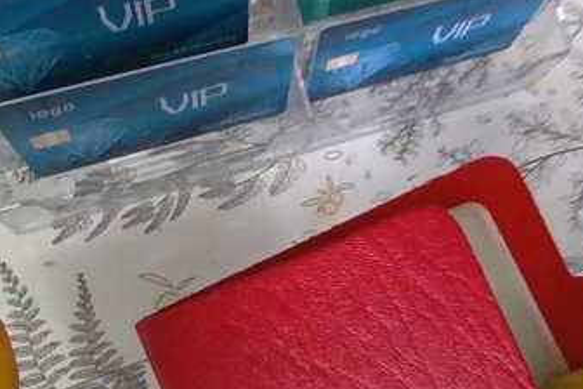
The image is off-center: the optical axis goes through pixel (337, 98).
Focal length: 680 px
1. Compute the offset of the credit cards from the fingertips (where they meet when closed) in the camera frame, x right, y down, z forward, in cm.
(-6.8, -5.7, 8.6)
